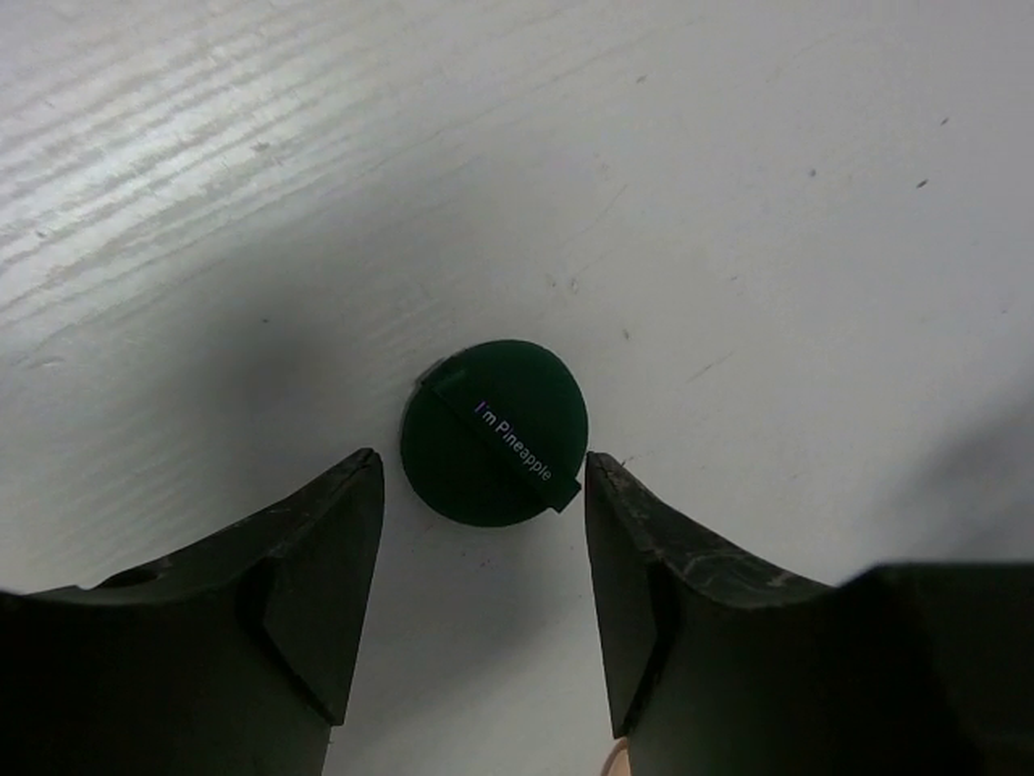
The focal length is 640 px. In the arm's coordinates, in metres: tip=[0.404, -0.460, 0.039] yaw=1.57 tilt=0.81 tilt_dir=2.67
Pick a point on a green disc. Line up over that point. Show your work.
Green disc: pixel (496, 421)
Spot straight below the gripper: (461, 451)
Gap right in the image ≈ 0.009 m
Gap up in the image ≈ 0.007 m
Image right, in the arm's axes = (cos(yaw), sin(yaw)) = (cos(1.57), sin(1.57)) = (0.001, 1.000)
Image up, in the arm's axes = (-sin(yaw), cos(yaw)) = (-1.000, 0.001)
Move = gap right × image right + gap up × image up = 0.009 × (0.001, 1.000) + 0.007 × (-1.000, 0.001) = (-0.007, 0.009) m
Goal = tip + move = (0.404, -0.460) + (-0.007, 0.009) = (0.397, -0.451) m
Distance to move = √((-0.007)² + 0.009²) = 0.011 m
Lined up before the move (within 0.02 m)? 0.011 < 0.02, so yes
